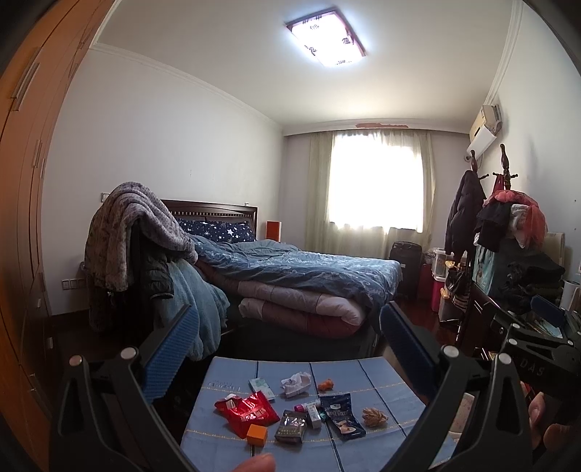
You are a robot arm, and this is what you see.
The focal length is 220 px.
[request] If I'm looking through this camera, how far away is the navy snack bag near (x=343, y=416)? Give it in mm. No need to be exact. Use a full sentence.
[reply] The estimated depth of the navy snack bag near (x=343, y=416) from the camera is 396 mm.
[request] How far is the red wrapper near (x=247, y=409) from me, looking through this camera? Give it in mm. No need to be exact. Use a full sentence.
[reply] Seen from the camera, the red wrapper near (x=247, y=409) lies at a depth of 383 mm.
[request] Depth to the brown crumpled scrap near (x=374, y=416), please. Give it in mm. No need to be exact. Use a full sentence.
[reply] The depth of the brown crumpled scrap near (x=374, y=416) is 361 mm.
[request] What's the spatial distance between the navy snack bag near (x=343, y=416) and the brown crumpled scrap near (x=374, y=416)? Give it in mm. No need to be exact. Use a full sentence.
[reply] The distance separating the navy snack bag near (x=343, y=416) and the brown crumpled scrap near (x=374, y=416) is roughly 75 mm.
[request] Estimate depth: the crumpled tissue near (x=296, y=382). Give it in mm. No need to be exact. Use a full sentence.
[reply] From the viewpoint of this photo, the crumpled tissue near (x=296, y=382) is 505 mm away.
